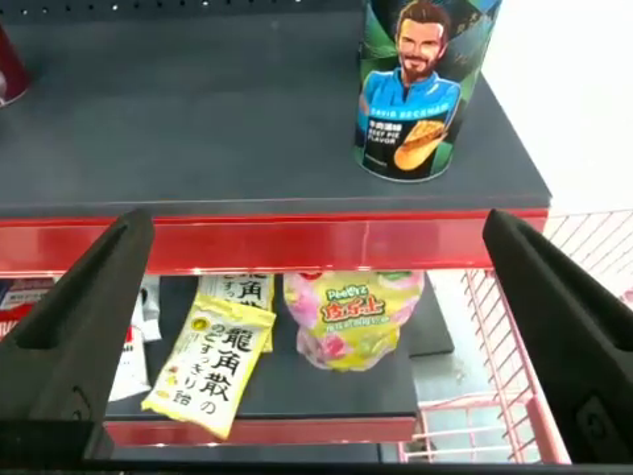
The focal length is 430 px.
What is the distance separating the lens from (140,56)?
0.404 m

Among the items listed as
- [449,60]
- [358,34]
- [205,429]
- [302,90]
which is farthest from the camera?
[205,429]

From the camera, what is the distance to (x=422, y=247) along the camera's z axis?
11.27 inches

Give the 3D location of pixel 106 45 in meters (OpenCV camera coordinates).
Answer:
(-0.212, -0.194, 0.417)

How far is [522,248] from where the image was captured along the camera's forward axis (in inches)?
4.30

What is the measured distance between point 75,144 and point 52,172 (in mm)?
33

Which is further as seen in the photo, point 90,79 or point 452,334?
point 452,334

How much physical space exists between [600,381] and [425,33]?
184 mm

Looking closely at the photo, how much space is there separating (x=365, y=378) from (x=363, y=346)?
0.070 metres

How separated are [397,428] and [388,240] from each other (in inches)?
18.23

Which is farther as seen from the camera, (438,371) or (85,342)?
(438,371)

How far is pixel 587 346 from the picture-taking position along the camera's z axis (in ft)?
0.277

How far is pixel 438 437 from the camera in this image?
3.588 ft

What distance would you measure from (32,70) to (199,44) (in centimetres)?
16.0

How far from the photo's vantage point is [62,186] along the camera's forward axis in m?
0.275

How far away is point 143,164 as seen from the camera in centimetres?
29.2

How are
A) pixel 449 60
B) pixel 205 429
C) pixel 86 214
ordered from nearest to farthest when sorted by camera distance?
pixel 449 60, pixel 86 214, pixel 205 429

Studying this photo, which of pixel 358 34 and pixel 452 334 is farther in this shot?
pixel 452 334

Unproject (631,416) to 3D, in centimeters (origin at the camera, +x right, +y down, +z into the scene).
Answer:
(5.1, 2.9, 7.4)

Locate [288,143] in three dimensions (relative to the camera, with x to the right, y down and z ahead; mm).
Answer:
(-21, -68, 312)

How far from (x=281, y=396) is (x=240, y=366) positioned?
0.248ft

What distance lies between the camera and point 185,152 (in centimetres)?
30.3

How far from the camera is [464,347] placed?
1272 mm
